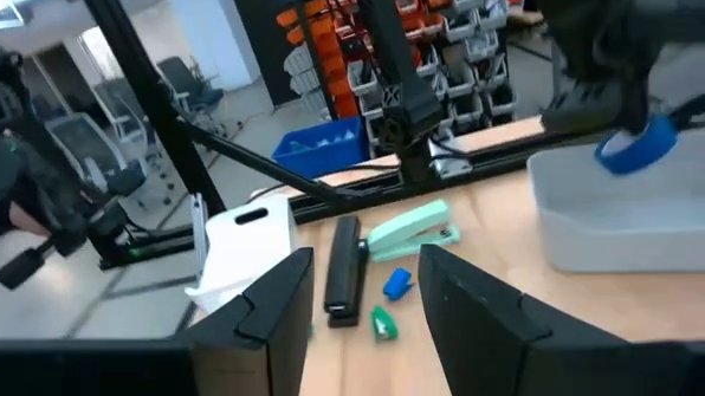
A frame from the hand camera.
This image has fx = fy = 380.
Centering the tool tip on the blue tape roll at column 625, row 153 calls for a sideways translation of 11.2 inches right.
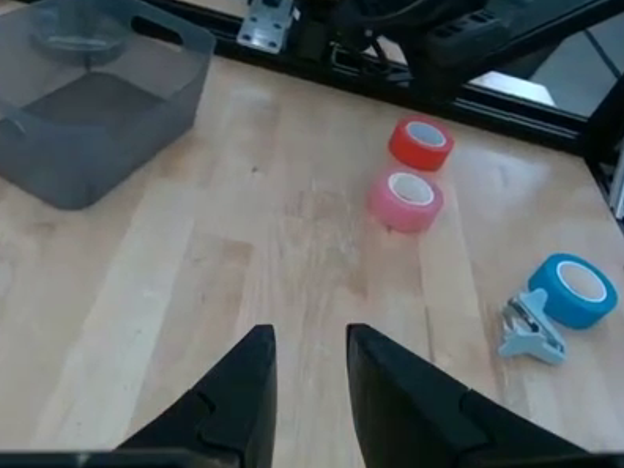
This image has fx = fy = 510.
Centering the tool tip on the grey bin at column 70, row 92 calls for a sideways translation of 7.4 inches left.
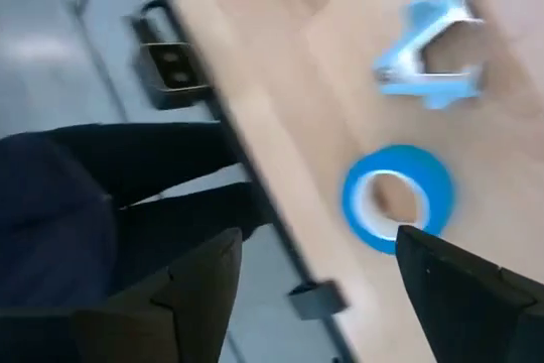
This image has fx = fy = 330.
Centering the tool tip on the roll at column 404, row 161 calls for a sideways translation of 2.0 inches right.
